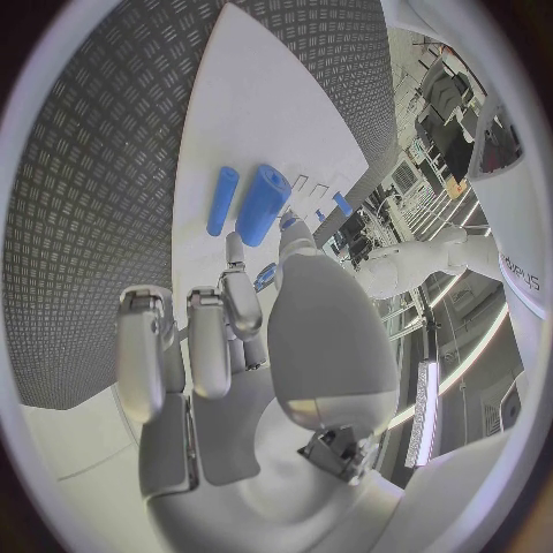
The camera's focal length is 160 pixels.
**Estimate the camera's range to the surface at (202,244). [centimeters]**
It's roughly 15 cm from the lens.

